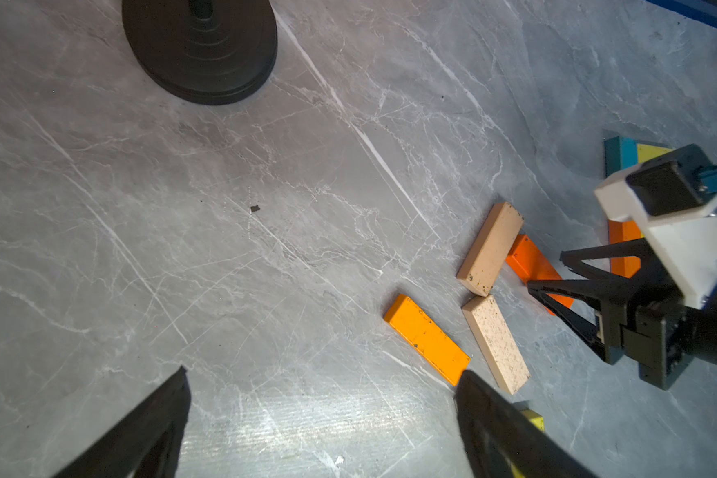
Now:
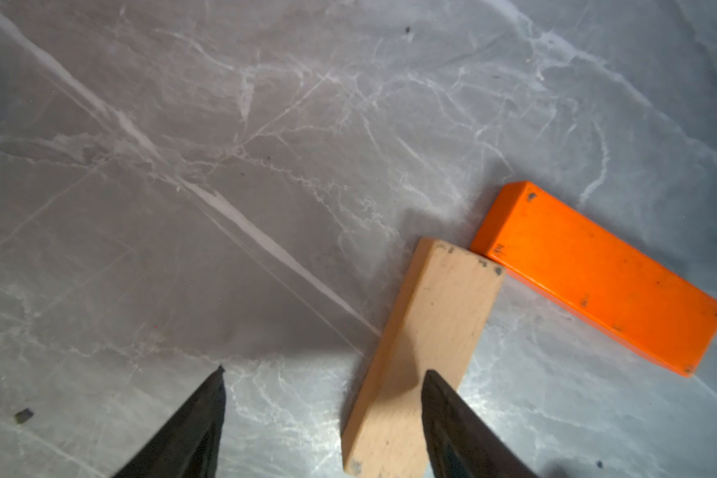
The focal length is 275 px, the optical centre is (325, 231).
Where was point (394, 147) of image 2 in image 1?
[433, 137]
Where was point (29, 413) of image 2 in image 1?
[258, 208]
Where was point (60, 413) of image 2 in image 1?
[273, 211]
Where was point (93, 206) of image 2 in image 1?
[311, 122]
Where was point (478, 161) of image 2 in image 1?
[461, 152]
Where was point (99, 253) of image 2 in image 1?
[309, 143]
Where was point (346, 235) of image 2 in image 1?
[411, 166]
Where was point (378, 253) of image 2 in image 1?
[421, 177]
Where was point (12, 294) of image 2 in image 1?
[264, 149]
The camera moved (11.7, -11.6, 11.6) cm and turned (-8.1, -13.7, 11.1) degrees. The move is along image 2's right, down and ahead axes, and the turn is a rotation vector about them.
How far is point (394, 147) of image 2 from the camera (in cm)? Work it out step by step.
Match in image 1: (433, 137)
Lens distortion: small
With the camera's turn undone = (433, 137) rotated by (8.1, 13.7, -11.1) degrees = (500, 44)
Disparity in x = 500 - 394 = 106 px
Pixels from centre = 500 - 325 = 175 px
Depth = (focal length · move right - pixels from centre · move ahead) / disparity = (275 · 11.7 - 175 · 11.6) / 106 = (3217.5 - 2030) / 106 = 1187.5 / 106 = 11.2 cm
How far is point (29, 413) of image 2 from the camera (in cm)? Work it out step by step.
Match in image 1: (258, 208)
Lens distortion: small, but non-square pixels can throw off triangulation
Depth ≈ 11.4 cm
